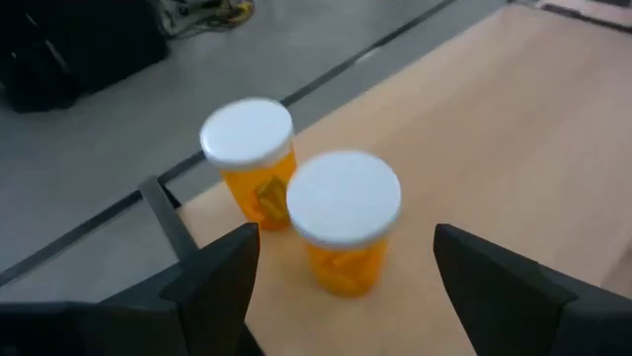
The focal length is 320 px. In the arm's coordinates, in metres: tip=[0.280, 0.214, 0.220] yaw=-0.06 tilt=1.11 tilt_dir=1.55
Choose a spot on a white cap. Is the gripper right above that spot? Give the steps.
White cap: pixel (343, 188)
Where the gripper would land: (348, 246)
Error right in the picture ≈ 0.000 m
Error up in the picture ≈ 0.024 m
Picture right, in the arm's axes = (cos(yaw), sin(yaw)) = (cos(-0.06), sin(-0.06)) = (0.998, -0.060)
Picture up, in the arm's axes = (-sin(yaw), cos(yaw)) = (0.060, 0.998)
Move = error right × picture right + error up × picture up = 0.000 × (0.998, -0.060) + 0.024 × (0.060, 0.998) = (0.001, 0.024) m
Goal = tip + move = (0.280, 0.214) + (0.001, 0.024) = (0.281, 0.238) m
Length of the move = √(0.001² + 0.024²) = 0.024 m
Lined up (within 0.02 m)? 0.024 ≥ 0.02, so no
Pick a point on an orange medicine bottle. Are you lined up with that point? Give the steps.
Orange medicine bottle: pixel (247, 129)
Where the gripper would land: (348, 246)
Error right in the picture ≈ -0.045 m
Error up in the picture ≈ 0.061 m
Picture right, in the arm's axes = (cos(yaw), sin(yaw)) = (cos(-0.06), sin(-0.06)) = (0.998, -0.060)
Picture up, in the arm's axes = (-sin(yaw), cos(yaw)) = (0.060, 0.998)
Move = error right × picture right + error up × picture up = -0.045 × (0.998, -0.060) + 0.061 × (0.060, 0.998) = (-0.041, 0.064) m
Goal = tip + move = (0.280, 0.214) + (-0.041, 0.064) = (0.239, 0.278) m
Length of the move = √((-0.041)² + 0.064²) = 0.076 m
Lined up (within 0.02 m)? 0.076 ≥ 0.02, so no
